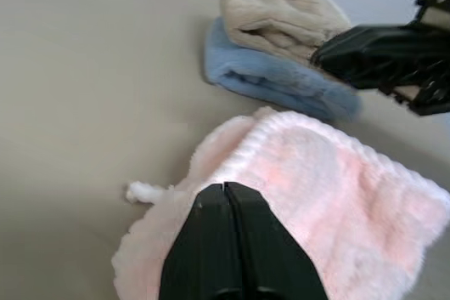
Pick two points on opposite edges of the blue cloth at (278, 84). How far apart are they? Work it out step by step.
Actual span ≈ 15.0 cm
Edge pixels: (204, 44), (341, 119)
Span in pixels = √((341 - 204)² + (119 - 44)²) = 156 px
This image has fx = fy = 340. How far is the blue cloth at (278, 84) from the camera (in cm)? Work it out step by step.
Depth = focal length · actual span / span in pixels = 340 · 15.0 / 156 = 32.7 cm
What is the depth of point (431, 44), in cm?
16.9
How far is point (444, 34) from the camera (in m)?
0.172
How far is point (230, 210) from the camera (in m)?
0.076
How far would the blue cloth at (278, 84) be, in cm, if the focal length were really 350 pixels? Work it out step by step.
Depth = focal length · actual span / span in pixels = 350 · 15.0 / 156 = 33.7 cm
